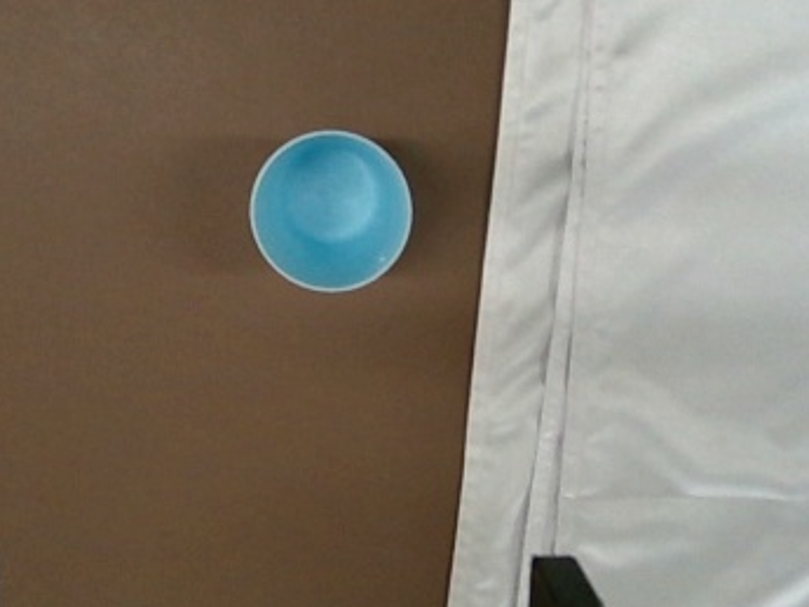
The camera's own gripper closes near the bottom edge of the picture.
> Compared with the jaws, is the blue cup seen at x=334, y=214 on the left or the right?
right
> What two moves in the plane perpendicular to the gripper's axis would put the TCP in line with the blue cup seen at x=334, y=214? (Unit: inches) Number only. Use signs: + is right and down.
0.7, -2.1
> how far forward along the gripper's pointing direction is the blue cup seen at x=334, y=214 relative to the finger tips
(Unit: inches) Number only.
13.9
